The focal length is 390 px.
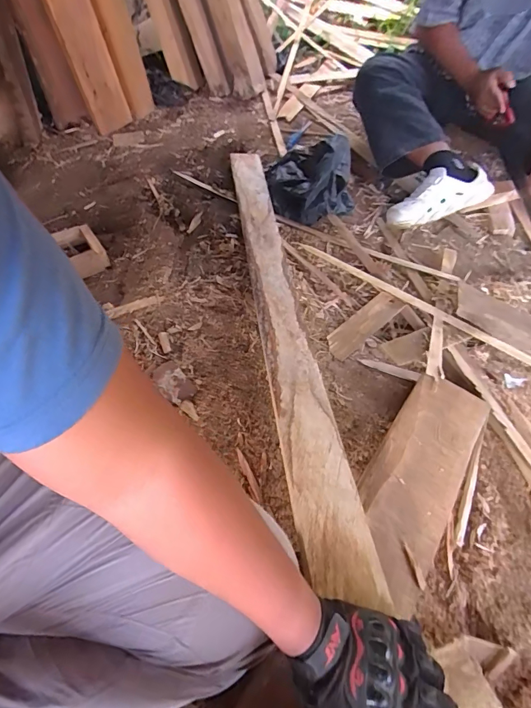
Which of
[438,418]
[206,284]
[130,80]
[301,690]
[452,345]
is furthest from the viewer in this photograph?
[130,80]

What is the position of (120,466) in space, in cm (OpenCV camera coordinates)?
(-9.4, 7.3, 25.1)

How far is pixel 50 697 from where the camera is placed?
0.352 metres

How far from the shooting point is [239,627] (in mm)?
376

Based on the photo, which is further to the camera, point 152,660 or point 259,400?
point 259,400

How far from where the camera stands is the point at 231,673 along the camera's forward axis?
0.389m

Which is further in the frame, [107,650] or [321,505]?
[321,505]

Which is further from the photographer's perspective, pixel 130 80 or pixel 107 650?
pixel 130 80

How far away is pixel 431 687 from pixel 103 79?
1.588 meters

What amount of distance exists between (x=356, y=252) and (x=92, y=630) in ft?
2.828

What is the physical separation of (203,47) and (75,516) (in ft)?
5.339

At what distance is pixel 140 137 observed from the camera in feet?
4.078

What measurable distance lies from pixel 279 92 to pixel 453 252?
3.408 ft

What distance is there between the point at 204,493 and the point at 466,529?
1.625 ft

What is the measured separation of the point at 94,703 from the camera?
35.3 centimetres

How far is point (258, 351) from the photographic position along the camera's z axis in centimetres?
76.0

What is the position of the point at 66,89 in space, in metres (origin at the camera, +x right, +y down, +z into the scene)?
(-0.610, -0.812, 1.178)

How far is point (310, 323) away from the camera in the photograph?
0.812m

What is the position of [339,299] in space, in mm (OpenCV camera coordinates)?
(159, -117, 854)

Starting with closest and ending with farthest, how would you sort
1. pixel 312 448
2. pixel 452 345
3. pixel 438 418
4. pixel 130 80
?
pixel 312 448 < pixel 438 418 < pixel 452 345 < pixel 130 80

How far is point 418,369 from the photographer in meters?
0.777

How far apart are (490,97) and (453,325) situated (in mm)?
708

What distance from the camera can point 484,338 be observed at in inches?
30.35
